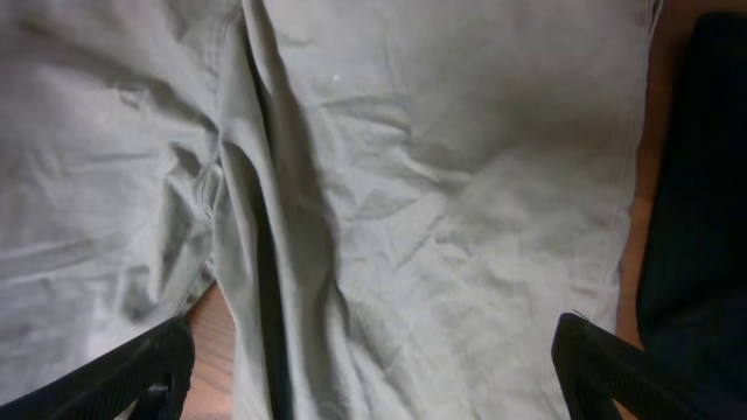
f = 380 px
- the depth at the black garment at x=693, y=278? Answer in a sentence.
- The distance from the camera to the black garment at x=693, y=278 is 20.2 centimetres.
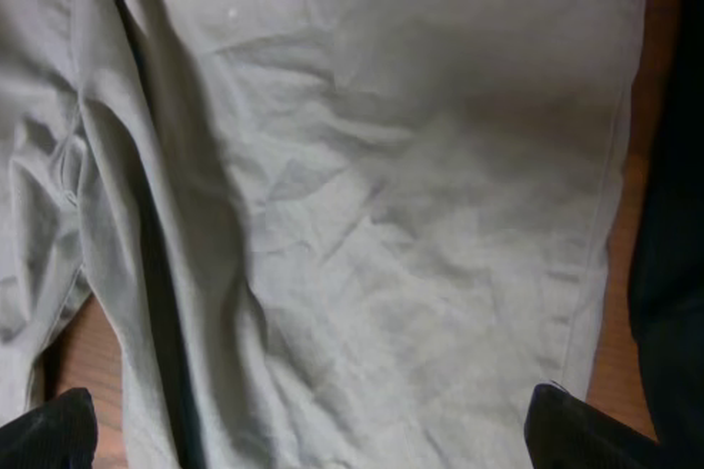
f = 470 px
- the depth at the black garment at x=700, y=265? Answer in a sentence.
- The distance from the camera to the black garment at x=700, y=265 is 19.3 centimetres.
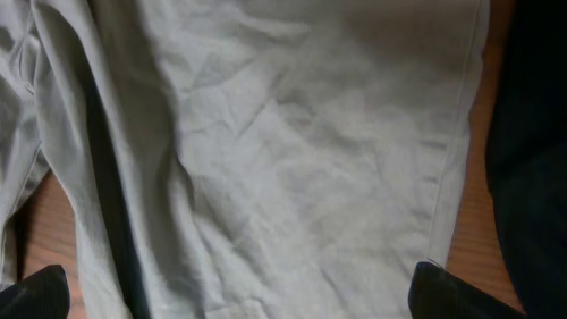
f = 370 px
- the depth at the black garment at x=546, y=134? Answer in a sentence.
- The distance from the camera to the black garment at x=546, y=134 is 18.9 centimetres.
